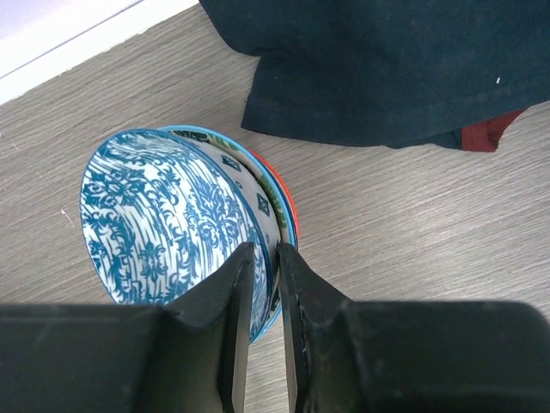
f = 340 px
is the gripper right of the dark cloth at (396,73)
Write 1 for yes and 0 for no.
0
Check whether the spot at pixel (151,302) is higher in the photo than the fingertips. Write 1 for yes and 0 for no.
0.
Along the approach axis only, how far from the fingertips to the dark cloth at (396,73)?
10.3 centimetres.
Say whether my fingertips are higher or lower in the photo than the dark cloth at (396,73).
Lower.
